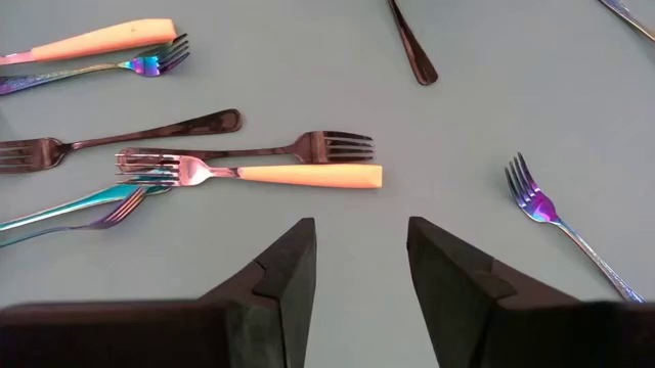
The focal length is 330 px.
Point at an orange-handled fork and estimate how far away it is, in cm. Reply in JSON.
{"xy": [182, 170], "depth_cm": 26.3}
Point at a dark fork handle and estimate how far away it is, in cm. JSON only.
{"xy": [219, 123], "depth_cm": 27.5}
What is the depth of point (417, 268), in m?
0.096
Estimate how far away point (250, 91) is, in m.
0.284
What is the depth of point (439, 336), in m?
0.083
